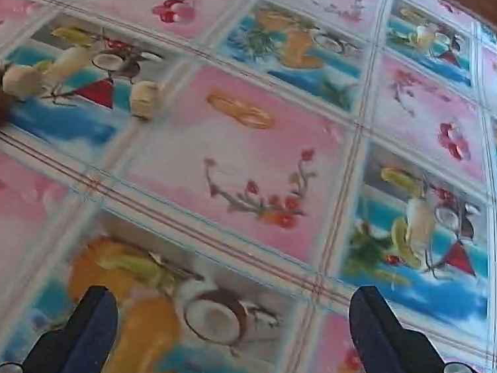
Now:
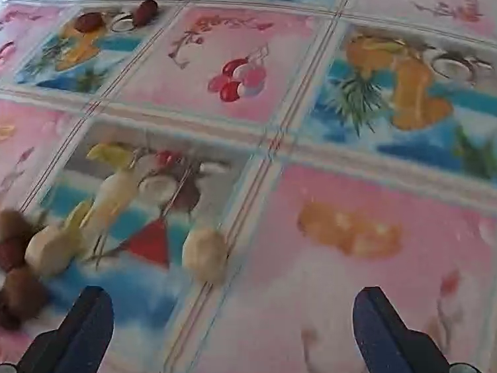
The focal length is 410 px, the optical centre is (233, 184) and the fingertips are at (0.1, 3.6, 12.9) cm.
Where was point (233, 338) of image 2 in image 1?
[156, 156]
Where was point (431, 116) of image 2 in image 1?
[306, 64]
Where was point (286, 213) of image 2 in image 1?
[200, 92]
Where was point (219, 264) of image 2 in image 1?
[154, 106]
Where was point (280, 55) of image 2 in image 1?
[208, 5]
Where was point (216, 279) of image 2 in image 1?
[149, 117]
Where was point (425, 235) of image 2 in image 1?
[293, 124]
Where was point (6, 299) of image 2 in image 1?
out of view
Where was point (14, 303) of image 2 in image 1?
out of view
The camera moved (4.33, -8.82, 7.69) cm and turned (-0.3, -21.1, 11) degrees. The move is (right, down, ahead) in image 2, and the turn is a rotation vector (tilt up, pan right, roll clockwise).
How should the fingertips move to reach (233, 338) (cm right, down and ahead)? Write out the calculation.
Match in image 1: (156, 156)
Lens distortion: small
Without the rotation = (156, 156) rotated by (0.3, 21.1, -11) degrees = (304, 154)
Disparity in y = 154 − 338 = -184 px
Pixels from centre = 154 − 184 = -30 px
Depth = (focal length × move down − pixels from centre × move ahead) / disparity = (410 × (-8.82) − (-30) × 7.69) / (-184) = (-3616.2 − (-230.7)) / (-184) = -3385.5 / (-184) = 18.4 cm
Right of the camera ≈ 0.0 cm
Down from the camera ≈ 7.3 cm
From the fingertips = (right, down, depth) − fingertips = (0.0, 7.3, 18.4) − (0.1, 3.6, 12.9) = (-0.1, 3.7, 5.5) cm
Would closing now pinch that exact spot? no
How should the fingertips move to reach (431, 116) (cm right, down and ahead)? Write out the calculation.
Match in image 1: (306, 64)
Lens distortion: significant, but it mostly cancels in the depth
Without the rotation = (306, 64) rotated by (0.3, 21.1, -11) degrees = (450, 16)
Disparity in y = 16 − 116 = -100 px
Pixels from centre = 16 − 184 = -168 px
Depth = (focal length × move down − pixels from centre × move ahead) / disparity = (410 × (-8.82) − (-168) × 7.69) / (-100) = (-3616.2 − (-1291.92)) / (-100) = -2324.28 / (-100) = 23.2 cm
Right of the camera ≈ 12.3 cm
Down from the camera ≈ -4.2 cm
From the fingertips = (right, down, depth) − fingertips = (12.3, -4.2, 23.2) − (0.1, 3.6, 12.9) = (12.2, -7.8, 10.3) cm
Would closing now pinch that exact spot? no
